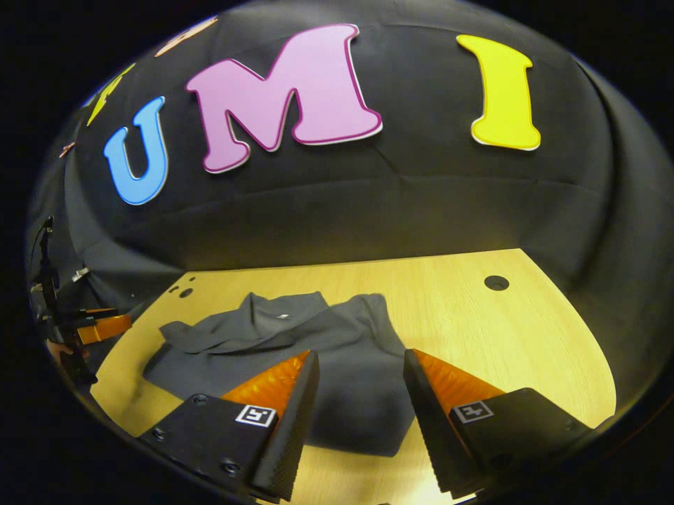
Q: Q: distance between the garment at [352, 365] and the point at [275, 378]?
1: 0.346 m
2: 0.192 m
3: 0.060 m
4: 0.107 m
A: 2
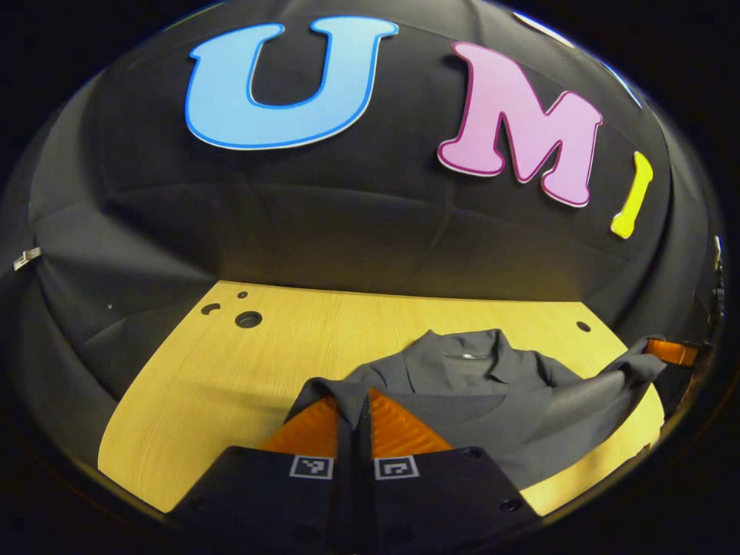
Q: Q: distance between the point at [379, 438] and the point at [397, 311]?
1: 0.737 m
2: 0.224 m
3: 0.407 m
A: 3
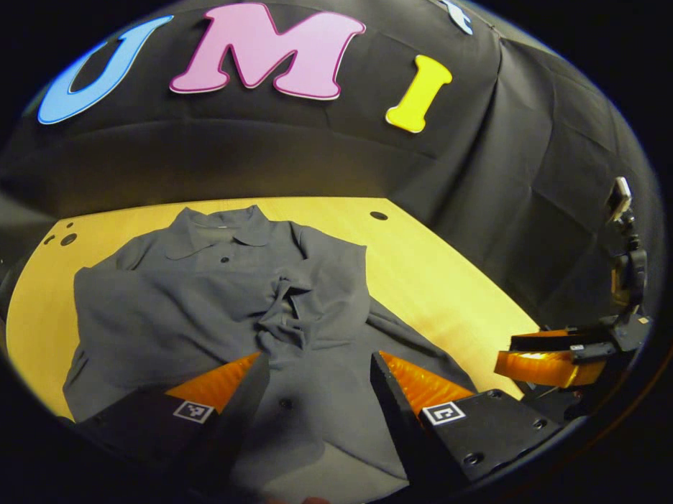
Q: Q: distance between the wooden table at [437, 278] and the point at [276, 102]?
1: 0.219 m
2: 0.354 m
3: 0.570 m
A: 3
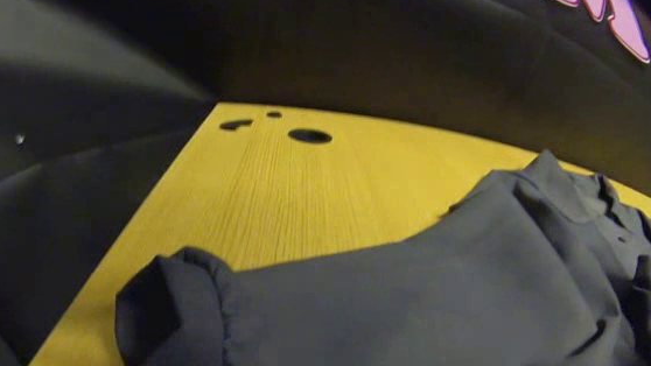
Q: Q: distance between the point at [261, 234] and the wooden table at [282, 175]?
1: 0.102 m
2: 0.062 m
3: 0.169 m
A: 1
